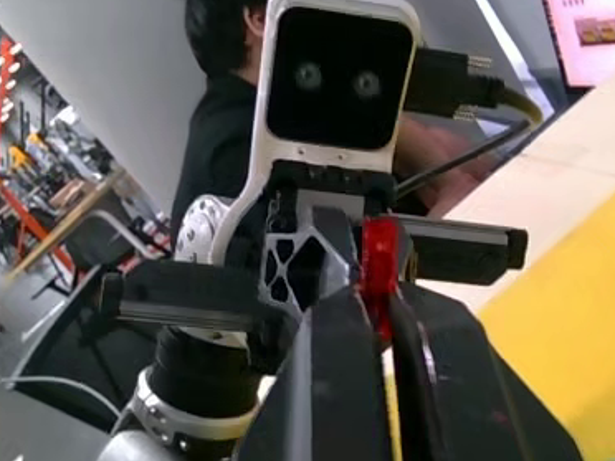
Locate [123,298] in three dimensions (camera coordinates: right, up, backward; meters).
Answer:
(-0.048, -0.018, -0.172)

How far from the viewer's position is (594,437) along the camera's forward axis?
1.121 feet

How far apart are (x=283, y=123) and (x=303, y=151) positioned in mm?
11

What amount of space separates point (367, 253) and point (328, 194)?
0.097 m

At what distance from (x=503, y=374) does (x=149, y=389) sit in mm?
281

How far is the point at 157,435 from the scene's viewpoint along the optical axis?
324mm

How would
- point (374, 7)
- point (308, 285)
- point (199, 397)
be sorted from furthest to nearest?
point (199, 397) > point (374, 7) > point (308, 285)

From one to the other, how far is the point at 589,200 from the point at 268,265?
47.4 cm

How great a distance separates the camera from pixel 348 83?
7.89 inches

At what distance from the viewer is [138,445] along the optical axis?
0.330 m

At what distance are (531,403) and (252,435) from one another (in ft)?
0.098

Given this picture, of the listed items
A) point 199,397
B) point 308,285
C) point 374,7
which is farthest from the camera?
point 199,397

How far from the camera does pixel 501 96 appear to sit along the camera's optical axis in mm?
211

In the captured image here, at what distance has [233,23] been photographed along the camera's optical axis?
91.4 cm

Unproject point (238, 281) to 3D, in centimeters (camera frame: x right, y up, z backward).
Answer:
(-1.9, -1.4, -17.8)

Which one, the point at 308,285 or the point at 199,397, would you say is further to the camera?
the point at 199,397

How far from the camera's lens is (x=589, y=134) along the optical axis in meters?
0.663

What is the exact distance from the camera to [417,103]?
0.211 m

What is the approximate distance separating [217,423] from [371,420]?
0.888 feet

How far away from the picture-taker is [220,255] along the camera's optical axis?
0.211 metres

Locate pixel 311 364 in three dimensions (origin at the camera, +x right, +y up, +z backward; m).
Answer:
(0.000, -0.015, -0.071)
